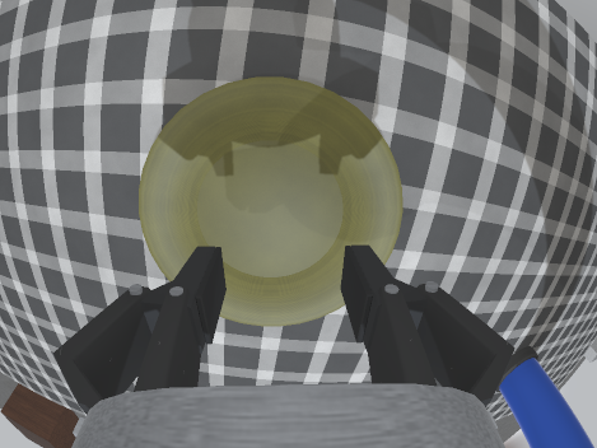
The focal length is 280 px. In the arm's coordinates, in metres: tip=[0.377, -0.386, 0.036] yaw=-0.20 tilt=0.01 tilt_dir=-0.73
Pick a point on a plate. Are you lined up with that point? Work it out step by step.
Plate: pixel (270, 195)
Where the gripper would land: (281, 211)
Error right in the picture ≈ -0.007 m
Error up in the picture ≈ 0.012 m
Picture right, in the arm's axes = (cos(yaw), sin(yaw)) = (cos(-0.20), sin(-0.20)) = (0.980, -0.199)
Picture up, in the arm's axes = (-sin(yaw), cos(yaw)) = (0.199, 0.980)
Move = error right × picture right + error up × picture up = -0.007 × (0.980, -0.199) + 0.012 × (0.199, 0.980) = (-0.004, 0.013) m
Goal = tip + move = (0.377, -0.386) + (-0.004, 0.013) = (0.373, -0.373) m
Length of the move = √((-0.004)² + 0.013²) = 0.014 m
Lined up (within 0.02 m)? 0.014 < 0.02, so yes
